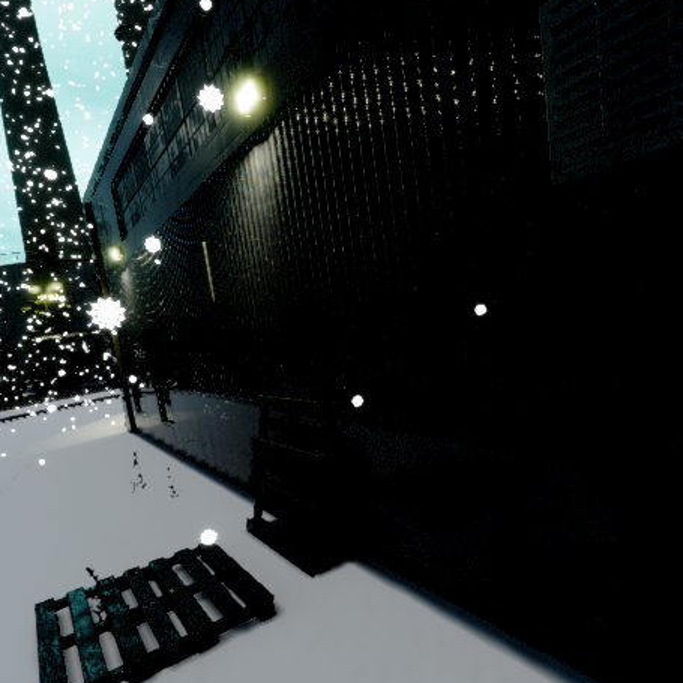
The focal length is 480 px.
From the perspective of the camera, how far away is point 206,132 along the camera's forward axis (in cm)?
791

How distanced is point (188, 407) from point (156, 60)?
6.55 metres

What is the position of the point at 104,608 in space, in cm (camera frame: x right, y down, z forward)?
(-239, 271, 467)

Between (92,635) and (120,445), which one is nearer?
(92,635)

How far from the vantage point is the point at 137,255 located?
12.4 metres

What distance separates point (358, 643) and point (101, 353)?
56.7 meters

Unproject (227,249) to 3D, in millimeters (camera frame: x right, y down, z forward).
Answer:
(-1717, -1339, 7532)

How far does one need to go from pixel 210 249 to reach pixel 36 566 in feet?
17.4

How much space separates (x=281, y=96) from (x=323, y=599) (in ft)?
17.7

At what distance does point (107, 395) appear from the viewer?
3463cm

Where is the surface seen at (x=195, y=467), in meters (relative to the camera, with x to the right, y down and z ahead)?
(-3.29, 2.91, 10.78)

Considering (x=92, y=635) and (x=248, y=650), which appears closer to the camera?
(x=248, y=650)

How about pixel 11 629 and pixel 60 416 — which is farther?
pixel 60 416

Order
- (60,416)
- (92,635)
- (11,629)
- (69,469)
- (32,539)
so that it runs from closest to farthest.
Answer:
(92,635), (11,629), (32,539), (69,469), (60,416)

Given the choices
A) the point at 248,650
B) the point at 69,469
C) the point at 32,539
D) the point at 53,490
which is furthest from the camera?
the point at 69,469

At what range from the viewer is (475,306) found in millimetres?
3658

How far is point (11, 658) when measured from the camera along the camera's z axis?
446 centimetres

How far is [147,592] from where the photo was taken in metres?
4.97

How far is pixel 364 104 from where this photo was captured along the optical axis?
4.45 meters

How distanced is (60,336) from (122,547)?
41.4 meters

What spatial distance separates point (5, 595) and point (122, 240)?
9.89 meters

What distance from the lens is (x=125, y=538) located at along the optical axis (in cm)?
713

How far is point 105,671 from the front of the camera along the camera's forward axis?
3751mm
